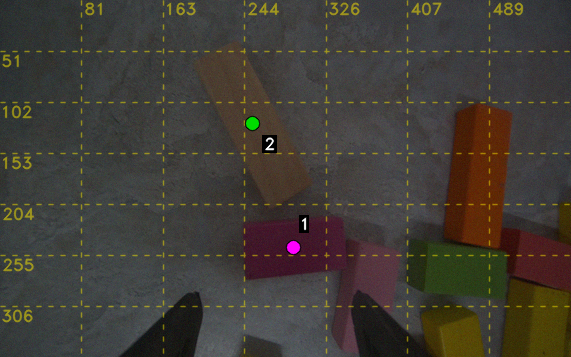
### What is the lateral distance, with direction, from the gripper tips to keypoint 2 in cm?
Something like 1.4 cm to the left.

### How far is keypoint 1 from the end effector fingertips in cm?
My estimate: 2.6 cm.

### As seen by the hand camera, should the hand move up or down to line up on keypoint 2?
Move the hand up.

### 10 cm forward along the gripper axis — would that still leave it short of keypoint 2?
No

